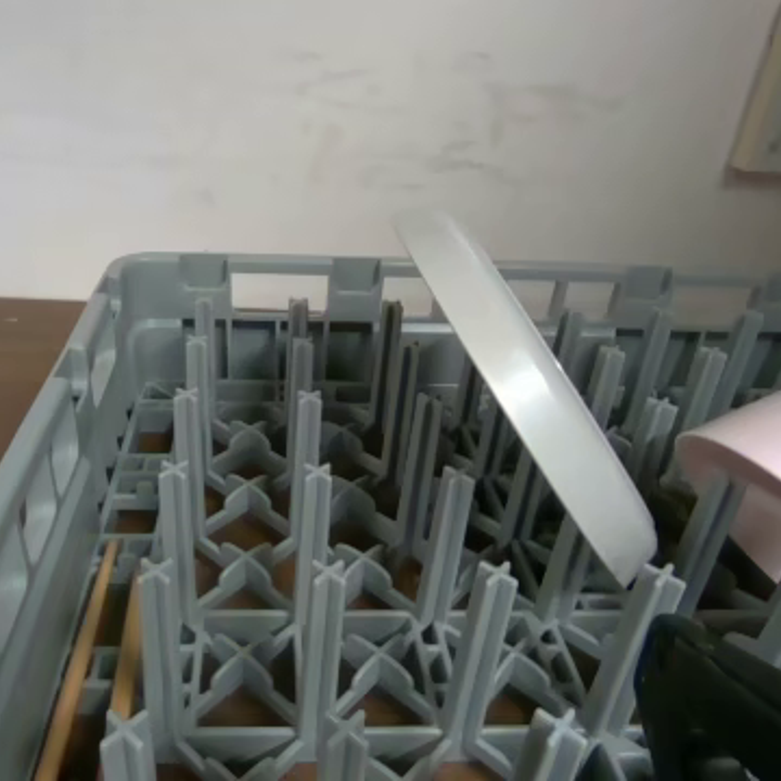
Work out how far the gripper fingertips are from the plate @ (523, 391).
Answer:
About 0.155 m
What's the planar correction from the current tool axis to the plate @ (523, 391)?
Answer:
0.075 m right / 0.023 m down
